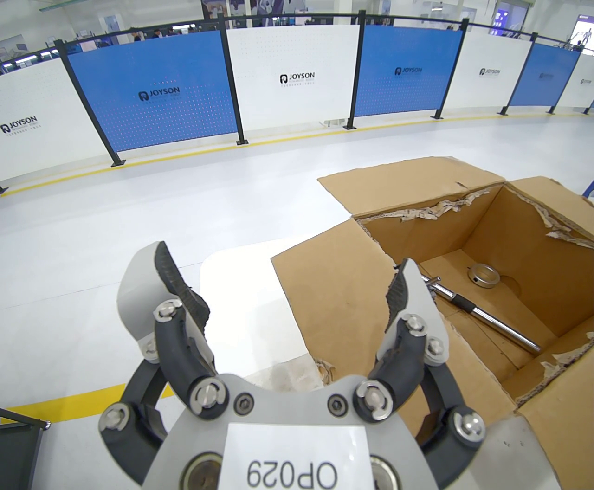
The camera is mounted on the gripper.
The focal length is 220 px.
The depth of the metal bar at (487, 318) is 0.34 m.
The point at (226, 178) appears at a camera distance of 2.05 m.
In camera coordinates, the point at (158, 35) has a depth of 1.87 m.
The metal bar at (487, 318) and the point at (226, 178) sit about 2.08 m from each other.
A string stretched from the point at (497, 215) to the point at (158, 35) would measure 2.86 m.
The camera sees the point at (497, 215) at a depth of 0.38 m.
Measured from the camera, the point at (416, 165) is 0.39 m away.
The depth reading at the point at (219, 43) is 2.01 m.
